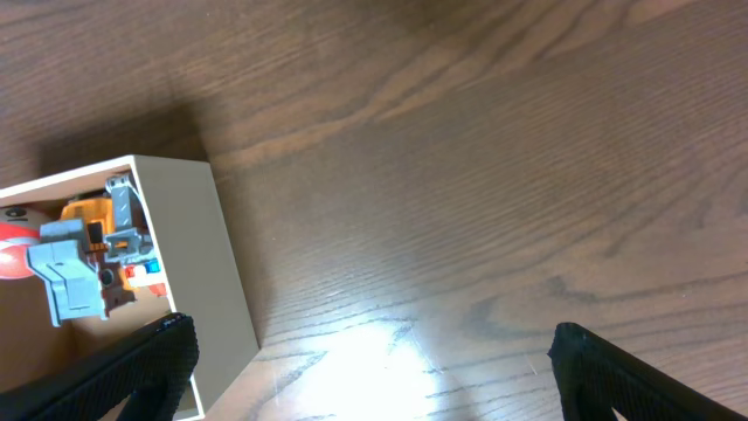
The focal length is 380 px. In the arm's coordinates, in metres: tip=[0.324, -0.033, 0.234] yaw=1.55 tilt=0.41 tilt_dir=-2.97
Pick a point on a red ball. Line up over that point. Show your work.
Red ball: at (21, 221)
Spot straight below the gripper: (394, 241)
Offset right in the picture ≈ -0.291 m
Offset up in the picture ≈ 0.017 m
Picture right, in the arm's axes = (cos(yaw), sin(yaw)) = (cos(1.55), sin(1.55)) = (0.021, 1.000)
Picture up, in the arm's axes = (-sin(yaw), cos(yaw)) = (-1.000, 0.021)
Move = offset right × picture right + offset up × picture up = -0.291 × (0.021, 1.000) + 0.017 × (-1.000, 0.021) = (-0.023, -0.291) m
New position = tip + move = (0.324, -0.033) + (-0.023, -0.291) = (0.301, -0.324) m
Distance to move = √((-0.023)² + (-0.291)²) = 0.292 m
Lined up before the move (within 0.02 m)? 0.292 ≥ 0.02, so no
